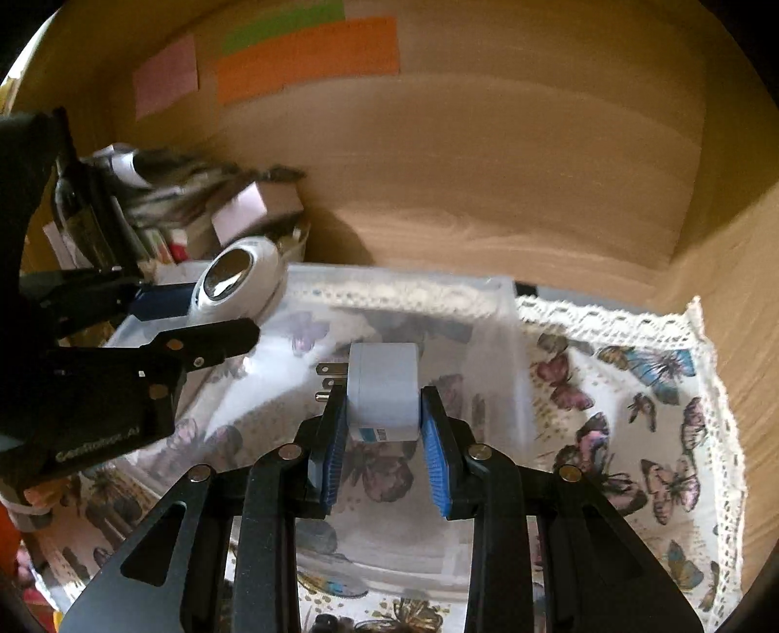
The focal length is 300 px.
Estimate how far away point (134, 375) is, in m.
0.075
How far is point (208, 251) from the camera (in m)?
0.280
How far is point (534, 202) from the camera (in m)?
0.246
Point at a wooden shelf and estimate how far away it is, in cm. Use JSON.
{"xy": [487, 171], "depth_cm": 24.1}
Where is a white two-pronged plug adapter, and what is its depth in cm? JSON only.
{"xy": [384, 390], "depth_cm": 11.2}
